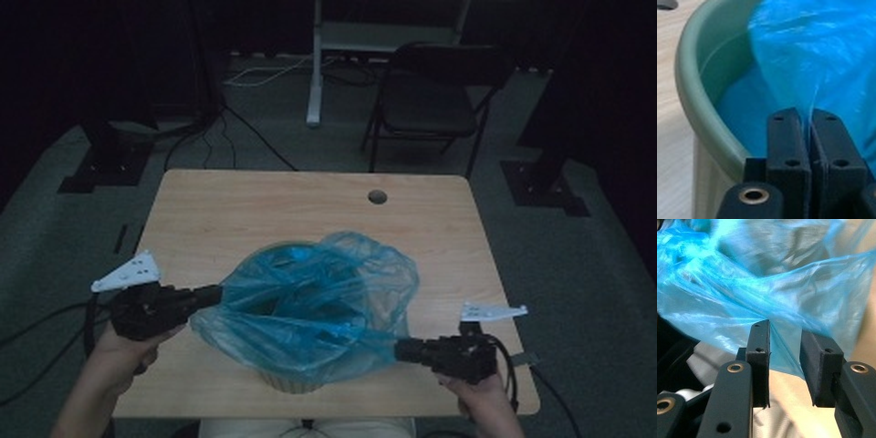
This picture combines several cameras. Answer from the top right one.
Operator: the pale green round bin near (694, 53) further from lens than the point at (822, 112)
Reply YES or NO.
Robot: YES.
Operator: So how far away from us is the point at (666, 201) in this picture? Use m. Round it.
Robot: 0.33
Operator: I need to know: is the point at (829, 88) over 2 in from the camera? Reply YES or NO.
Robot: YES.
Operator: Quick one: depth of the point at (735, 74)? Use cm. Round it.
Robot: 24
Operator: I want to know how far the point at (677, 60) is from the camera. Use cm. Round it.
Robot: 16
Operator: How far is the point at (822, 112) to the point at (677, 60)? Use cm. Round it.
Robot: 8
